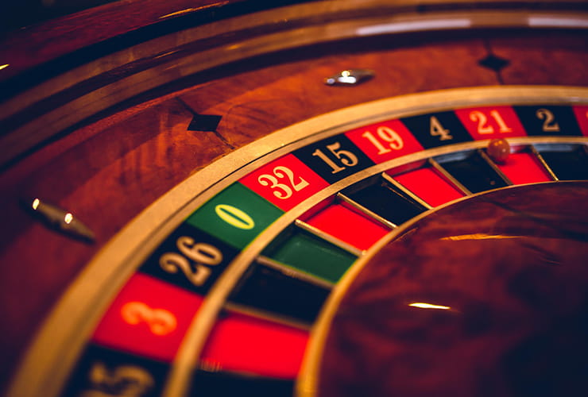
the brass colored edge near (x=295, y=272) camera range	31 cm
depth order the white painted number near (x=196, y=256) vs the point at (x=80, y=96) - farther	the point at (x=80, y=96)
the point at (x=535, y=217) compared to the point at (x=288, y=320), nearer	the point at (x=288, y=320)
far object the point at (x=70, y=97) vs the metal pin on wood near (x=59, y=219)	the point at (x=70, y=97)
the brass colored edge near (x=295, y=272) to the white painted number near (x=196, y=256) straight line	5 cm
